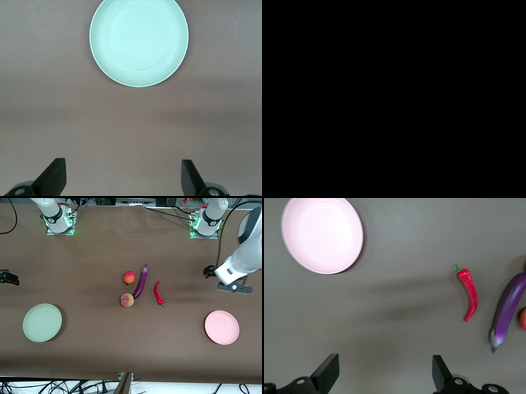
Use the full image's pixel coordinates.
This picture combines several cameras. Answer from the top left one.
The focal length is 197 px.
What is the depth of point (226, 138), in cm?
52.6
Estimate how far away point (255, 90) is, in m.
0.494
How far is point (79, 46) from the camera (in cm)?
47.7
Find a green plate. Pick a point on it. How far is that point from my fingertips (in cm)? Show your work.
Where the fingertips would meet: at (125, 163), depth: about 16.4 cm
Green plate: at (138, 36), depth: about 46.6 cm
Forward = object depth - fingertip depth = 46.6 - 16.4 = 30.2 cm
Right of the fingertips: about 1.1 cm
Down from the fingertips: about -19.3 cm
Total distance = sqrt(forward^2 + right^2 + down^2) = sqrt(30.2^2 + 1.1^2 + (-19.3)^2) = 35.9 cm
